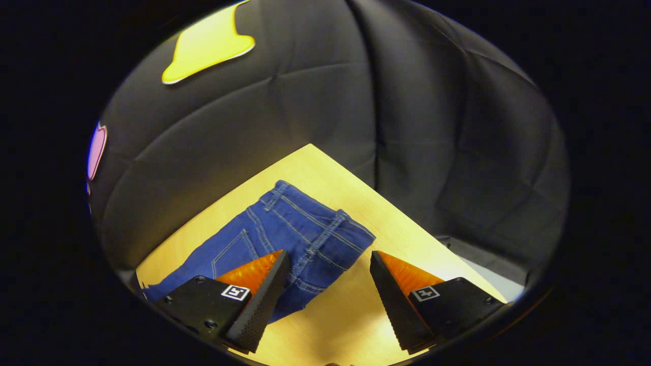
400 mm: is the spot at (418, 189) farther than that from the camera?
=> yes
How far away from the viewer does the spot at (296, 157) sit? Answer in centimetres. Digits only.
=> 36.5
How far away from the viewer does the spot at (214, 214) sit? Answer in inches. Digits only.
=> 11.8
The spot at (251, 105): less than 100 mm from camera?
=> no
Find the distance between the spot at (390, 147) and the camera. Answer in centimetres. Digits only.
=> 48.2
